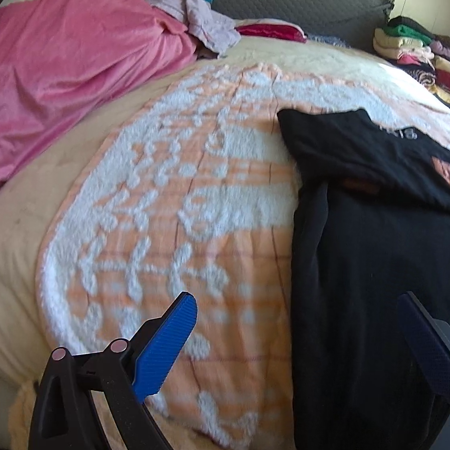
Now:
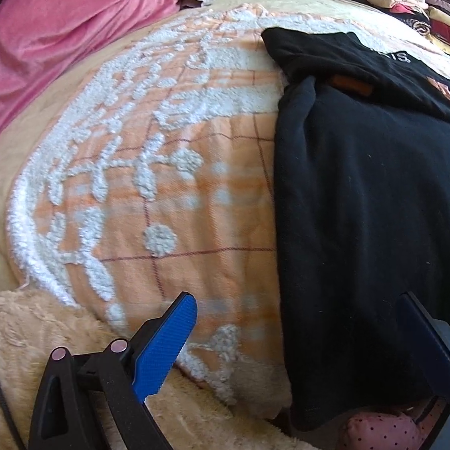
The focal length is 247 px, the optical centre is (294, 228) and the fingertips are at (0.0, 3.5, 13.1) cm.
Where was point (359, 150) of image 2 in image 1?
[362, 271]
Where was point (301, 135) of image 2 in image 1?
[314, 266]
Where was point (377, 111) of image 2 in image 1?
[381, 217]
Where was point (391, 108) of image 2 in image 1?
[394, 208]
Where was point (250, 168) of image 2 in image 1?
[270, 287]
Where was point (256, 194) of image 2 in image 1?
[275, 313]
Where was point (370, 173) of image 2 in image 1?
[370, 293]
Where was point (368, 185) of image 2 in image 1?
[367, 306]
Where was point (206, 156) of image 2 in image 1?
[231, 276]
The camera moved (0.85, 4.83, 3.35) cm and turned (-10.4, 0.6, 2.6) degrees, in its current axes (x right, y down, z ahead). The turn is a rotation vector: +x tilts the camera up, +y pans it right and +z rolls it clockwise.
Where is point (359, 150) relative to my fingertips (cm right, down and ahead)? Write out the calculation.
In image 1: (362, 271)
Lens distortion: too large to triangulate
Depth: about 15.1 cm
Right of the camera: about 4.2 cm
Down from the camera: about -5.0 cm
Offset = (right, down, depth) - fingertips = (4.2, -5.0, 15.1) - (0.0, 3.5, 13.1) = (4.2, -8.5, 2.0) cm
Between the fingers? no
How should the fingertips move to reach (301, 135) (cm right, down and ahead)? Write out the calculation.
In image 1: (314, 266)
Lens distortion: small
With the camera's turn undone = (314, 266) rotated by (10.4, -0.6, -2.6) degrees = (312, 220)
Disparity in y = 220 - 135 = 85 px
Pixels from centre = 220 - 228 = -8 px
Depth = (focal length * move down - pixels from centre * move ahead) / disparity = (247 * 4.83 - (-8) * 3.35) / 85 = (1193.01 - (-26.8)) / 85 = 1219.81 / 85 = 14.4 cm
Right of the camera: about 0.4 cm
Down from the camera: about -5.7 cm
Offset = (right, down, depth) - fingertips = (0.4, -5.7, 14.4) - (0.0, 3.5, 13.1) = (0.4, -9.2, 1.3) cm
Between the fingers? no
